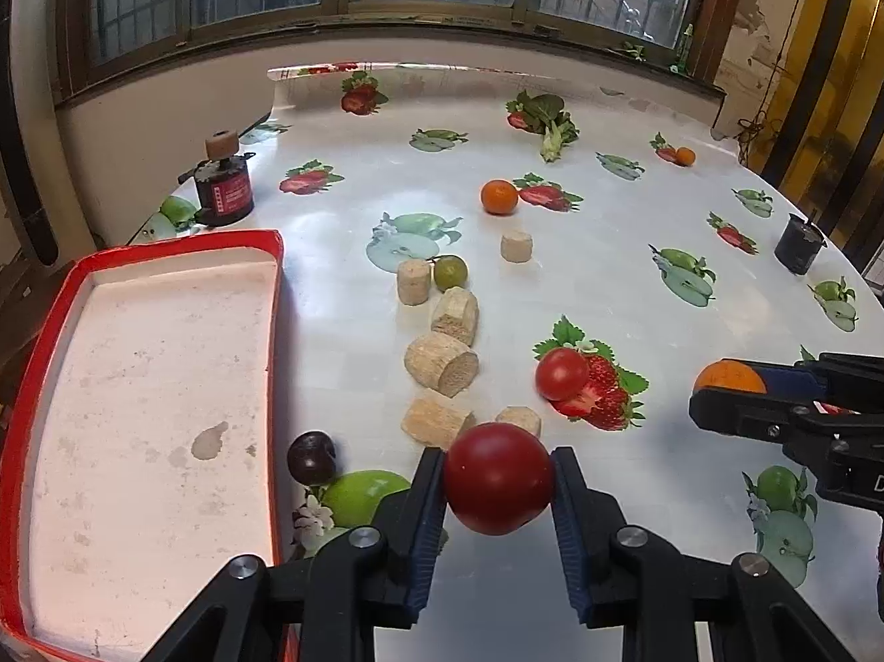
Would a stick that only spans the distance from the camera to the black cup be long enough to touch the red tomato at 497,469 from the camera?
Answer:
yes
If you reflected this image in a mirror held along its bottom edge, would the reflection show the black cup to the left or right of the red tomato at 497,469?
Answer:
right
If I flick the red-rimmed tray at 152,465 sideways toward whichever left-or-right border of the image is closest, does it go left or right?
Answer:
left
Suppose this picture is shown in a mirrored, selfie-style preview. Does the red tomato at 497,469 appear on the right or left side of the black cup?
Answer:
right
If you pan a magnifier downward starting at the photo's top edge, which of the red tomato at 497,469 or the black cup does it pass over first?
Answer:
the black cup
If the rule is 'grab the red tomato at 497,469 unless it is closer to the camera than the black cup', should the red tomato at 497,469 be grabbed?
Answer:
no
